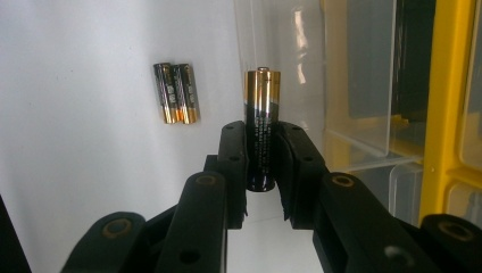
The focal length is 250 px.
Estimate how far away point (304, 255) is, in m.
0.276
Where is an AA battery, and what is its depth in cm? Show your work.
Position in the image: (181, 69)
Endpoints: (181, 64), (189, 123)
Span in the image = sqrt((189 - 181)**2 + (123 - 64)**2) = 60 px
Real span ~ 4.9 cm
Distance = focal length * real span / span in the image = 250 * 4.9 / 60 = 20.4 cm
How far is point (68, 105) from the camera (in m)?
0.201
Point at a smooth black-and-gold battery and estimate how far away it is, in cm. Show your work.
Position in the image: (163, 71)
Endpoints: (161, 63), (172, 123)
Span in the image = sqrt((172 - 161)**2 + (123 - 63)**2) = 61 px
Real span ~ 4.9 cm
Distance = focal length * real span / span in the image = 250 * 4.9 / 61 = 20.1 cm
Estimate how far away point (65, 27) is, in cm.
18.8
